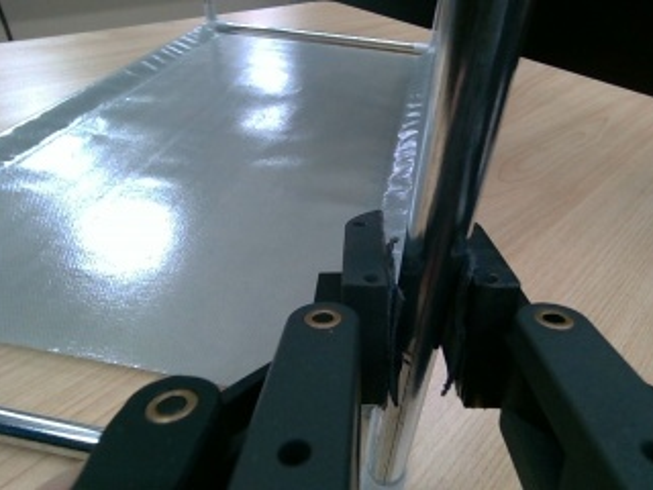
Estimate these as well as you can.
For this photo, is the surface at (98, 266) or the chrome post near (458, 154) closer to the camera? chrome post near (458, 154)
Between the surface at (643, 360) and the chrome post near (458, 154), how far is it (m)? Roughly is fine. 0.16
For this image, is the camera closer to the surface at (643, 360) or not, when compared with the surface at (635, 78)? (yes/no) yes
Which of the surface at (105, 380) and the surface at (584, 131) is at the front, depth-wise? surface at (105, 380)
does the camera sit more than 0.2 meters from the surface at (72, 225)
(yes/no) yes
What distance is there between the surface at (584, 131) and the surface at (105, 380) (m)? Roughly is fine. 0.37
Say the depth of the surface at (327, 239). Answer in m. Roughly is fine. 0.23
